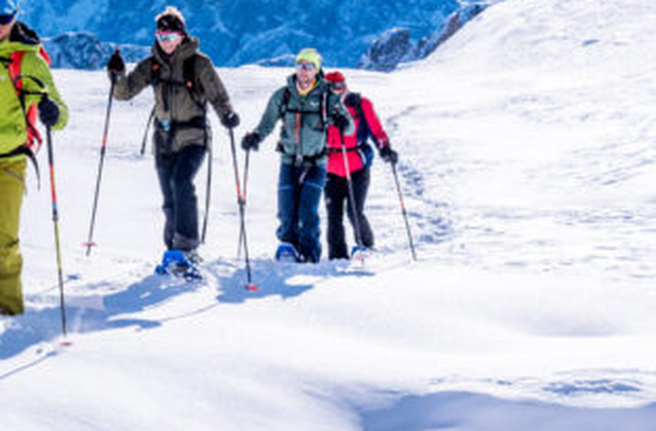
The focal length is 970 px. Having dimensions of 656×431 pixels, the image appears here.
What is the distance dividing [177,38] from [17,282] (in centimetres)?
289

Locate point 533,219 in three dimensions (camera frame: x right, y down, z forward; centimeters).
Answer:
(246, 6, 1248)

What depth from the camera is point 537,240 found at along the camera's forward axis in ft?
35.7

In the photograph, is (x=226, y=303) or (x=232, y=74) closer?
(x=226, y=303)

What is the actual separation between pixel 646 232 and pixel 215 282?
519cm

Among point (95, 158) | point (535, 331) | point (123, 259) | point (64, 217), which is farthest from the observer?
point (95, 158)

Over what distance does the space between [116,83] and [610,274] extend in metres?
4.53

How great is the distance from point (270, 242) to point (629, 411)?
23.3 feet

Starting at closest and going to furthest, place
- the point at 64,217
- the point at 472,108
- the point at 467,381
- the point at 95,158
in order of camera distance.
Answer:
the point at 467,381 < the point at 64,217 < the point at 95,158 < the point at 472,108

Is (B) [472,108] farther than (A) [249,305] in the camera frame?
Yes

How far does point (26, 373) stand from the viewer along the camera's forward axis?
4.86 meters

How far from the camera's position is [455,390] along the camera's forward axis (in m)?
5.05

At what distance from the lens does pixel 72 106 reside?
2185 centimetres

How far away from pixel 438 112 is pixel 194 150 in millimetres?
16527

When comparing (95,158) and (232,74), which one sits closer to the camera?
(95,158)

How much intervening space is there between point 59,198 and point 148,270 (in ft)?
14.2

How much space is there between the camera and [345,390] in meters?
5.14

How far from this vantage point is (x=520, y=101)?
25.0m

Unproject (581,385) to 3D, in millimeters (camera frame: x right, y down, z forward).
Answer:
(1214, 836, 4988)

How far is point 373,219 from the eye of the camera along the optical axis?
13198 millimetres

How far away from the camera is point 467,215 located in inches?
515

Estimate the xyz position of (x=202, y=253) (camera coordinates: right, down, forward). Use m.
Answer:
(-1.33, 0.40, 10.25)

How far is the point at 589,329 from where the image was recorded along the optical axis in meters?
7.07
